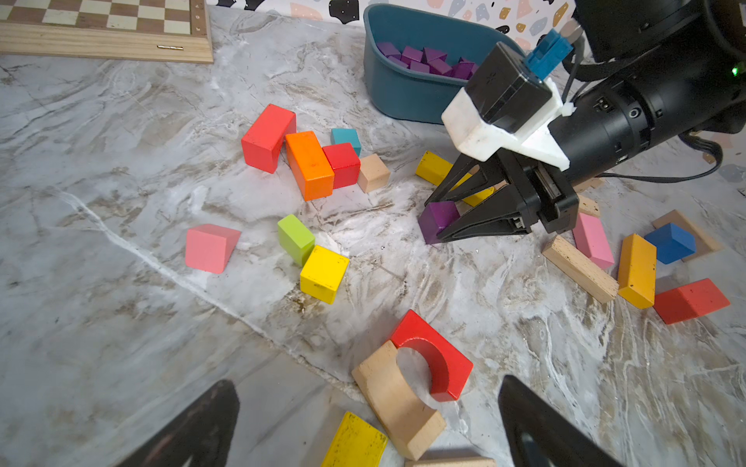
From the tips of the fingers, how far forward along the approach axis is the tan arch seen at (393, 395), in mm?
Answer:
55 mm
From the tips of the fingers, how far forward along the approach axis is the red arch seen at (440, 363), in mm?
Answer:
70 mm
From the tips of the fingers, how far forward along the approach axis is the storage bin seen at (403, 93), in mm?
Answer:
300 mm
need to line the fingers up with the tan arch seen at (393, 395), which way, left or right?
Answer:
right
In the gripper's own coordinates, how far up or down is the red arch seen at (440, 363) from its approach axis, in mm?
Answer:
down by 71 mm
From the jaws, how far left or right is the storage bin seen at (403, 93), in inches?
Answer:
right by 1.7 in
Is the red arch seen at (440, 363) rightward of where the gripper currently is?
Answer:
yes
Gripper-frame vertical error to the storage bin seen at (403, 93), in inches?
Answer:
up by 3.7 in
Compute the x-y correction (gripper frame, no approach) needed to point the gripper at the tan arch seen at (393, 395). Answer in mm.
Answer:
right by 17 mm, down by 83 mm
